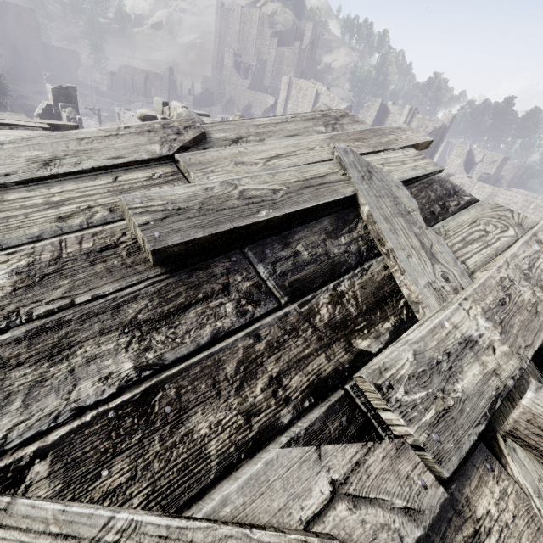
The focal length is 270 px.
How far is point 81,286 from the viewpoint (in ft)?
5.32

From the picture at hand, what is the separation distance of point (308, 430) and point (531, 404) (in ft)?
3.78

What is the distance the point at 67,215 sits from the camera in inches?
75.5

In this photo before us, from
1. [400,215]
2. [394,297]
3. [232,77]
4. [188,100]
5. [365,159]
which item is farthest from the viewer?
[232,77]

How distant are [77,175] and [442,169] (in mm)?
4071

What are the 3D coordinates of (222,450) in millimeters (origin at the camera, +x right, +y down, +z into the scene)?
(-228, 834, 1269)

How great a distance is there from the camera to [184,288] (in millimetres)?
1750

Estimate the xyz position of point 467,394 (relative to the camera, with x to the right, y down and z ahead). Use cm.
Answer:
(109, 68, 150)

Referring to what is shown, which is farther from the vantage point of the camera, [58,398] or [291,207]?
[291,207]

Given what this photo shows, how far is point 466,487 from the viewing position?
4.34 feet

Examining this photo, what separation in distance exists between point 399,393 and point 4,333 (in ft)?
6.78

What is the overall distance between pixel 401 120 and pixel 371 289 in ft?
145

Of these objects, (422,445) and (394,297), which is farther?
(394,297)

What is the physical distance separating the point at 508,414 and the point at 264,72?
6823 centimetres

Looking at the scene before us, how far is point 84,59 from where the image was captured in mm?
67312

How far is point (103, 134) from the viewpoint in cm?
247

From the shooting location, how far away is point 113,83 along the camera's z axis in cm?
5328

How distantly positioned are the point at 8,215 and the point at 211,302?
1509 millimetres

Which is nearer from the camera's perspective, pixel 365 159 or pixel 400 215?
pixel 400 215

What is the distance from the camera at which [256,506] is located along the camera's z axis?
1.06 metres

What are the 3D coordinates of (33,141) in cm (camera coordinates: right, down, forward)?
(-196, -107, 224)

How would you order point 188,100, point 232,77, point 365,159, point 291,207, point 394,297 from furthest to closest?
point 232,77, point 188,100, point 365,159, point 291,207, point 394,297

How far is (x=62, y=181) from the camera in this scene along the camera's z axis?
6.91 ft
